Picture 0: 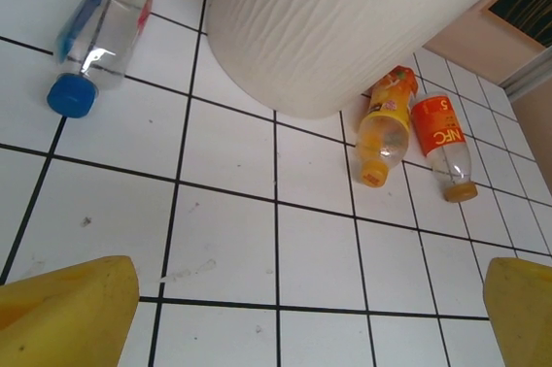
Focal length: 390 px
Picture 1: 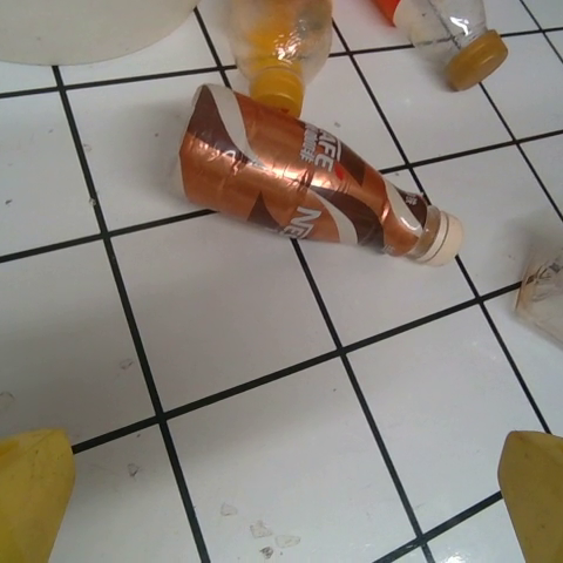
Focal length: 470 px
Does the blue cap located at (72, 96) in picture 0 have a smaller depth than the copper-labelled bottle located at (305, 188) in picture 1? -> No.
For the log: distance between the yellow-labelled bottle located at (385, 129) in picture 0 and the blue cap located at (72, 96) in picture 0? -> Around 33.1 centimeters.
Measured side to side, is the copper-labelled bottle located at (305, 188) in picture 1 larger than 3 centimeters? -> Yes.
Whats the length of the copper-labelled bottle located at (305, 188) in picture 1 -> Around 14.4 centimeters.
